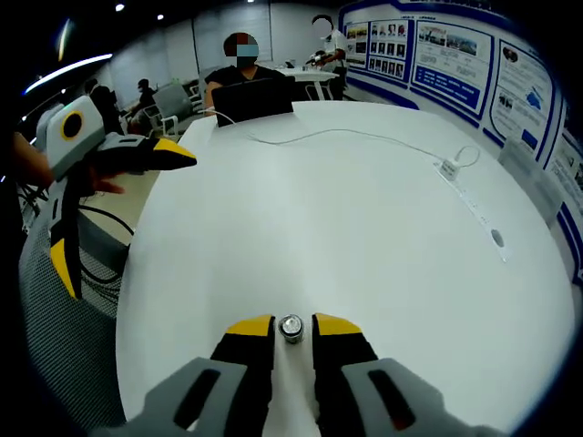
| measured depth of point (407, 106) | 1984 mm |
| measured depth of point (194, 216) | 241 mm |
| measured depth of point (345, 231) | 218 mm |
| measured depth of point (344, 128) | 416 mm |
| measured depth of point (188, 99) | 1695 mm |
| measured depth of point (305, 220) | 231 mm |
